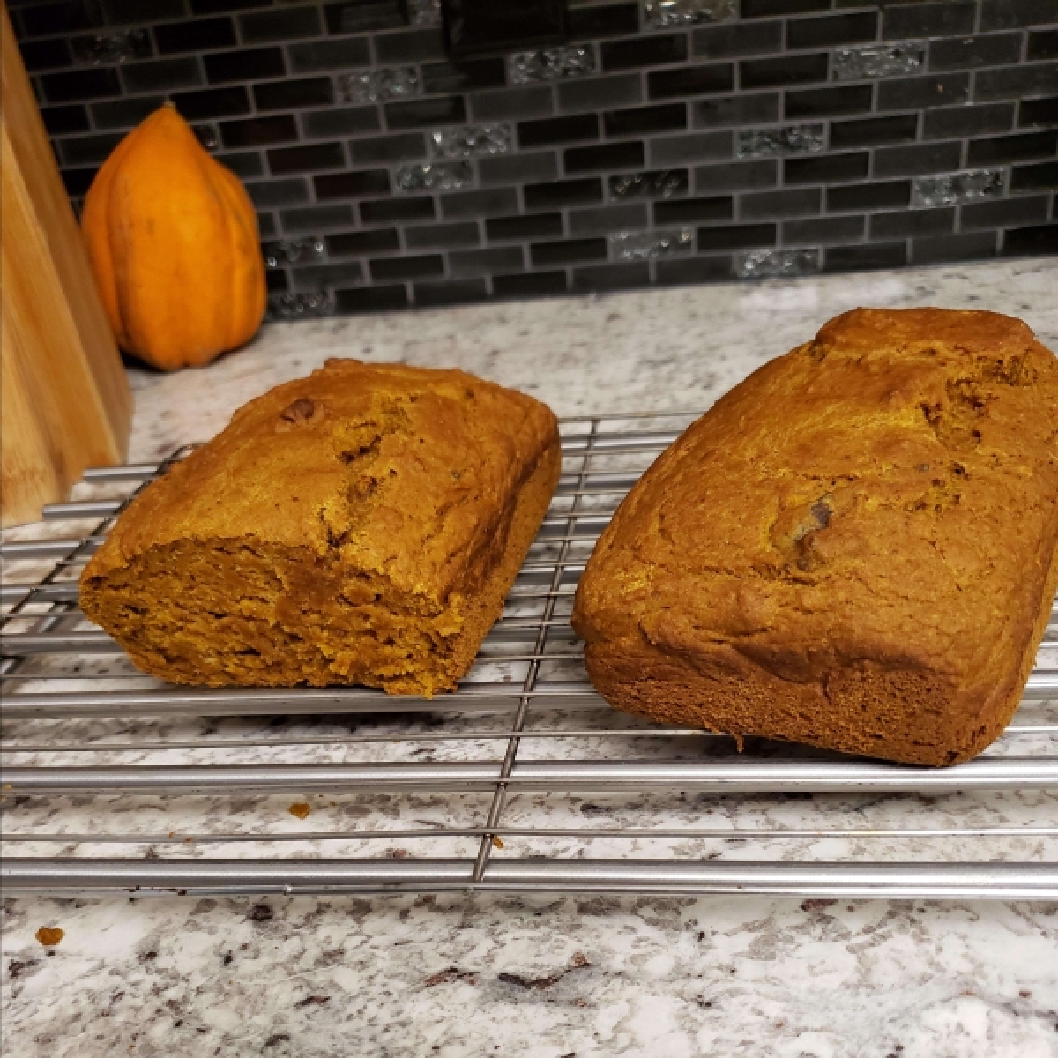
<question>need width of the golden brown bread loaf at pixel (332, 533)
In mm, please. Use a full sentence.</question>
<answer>The true width of the golden brown bread loaf at pixel (332, 533) is 100 millimetres.</answer>
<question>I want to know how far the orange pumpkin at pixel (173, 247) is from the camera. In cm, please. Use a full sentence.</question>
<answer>The camera is separated from the orange pumpkin at pixel (173, 247) by 70.5 centimetres.</answer>
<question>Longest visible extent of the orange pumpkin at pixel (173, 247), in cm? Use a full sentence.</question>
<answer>The true length of the orange pumpkin at pixel (173, 247), not its pixel size, is 10.6 centimetres.</answer>
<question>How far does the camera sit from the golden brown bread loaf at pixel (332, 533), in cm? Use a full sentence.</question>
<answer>The estimated depth of the golden brown bread loaf at pixel (332, 533) from the camera is 49.8 centimetres.</answer>
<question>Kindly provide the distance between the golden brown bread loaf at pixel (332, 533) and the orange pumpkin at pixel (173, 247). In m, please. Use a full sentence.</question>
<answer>The golden brown bread loaf at pixel (332, 533) and the orange pumpkin at pixel (173, 247) are 0.257 metres apart.</answer>
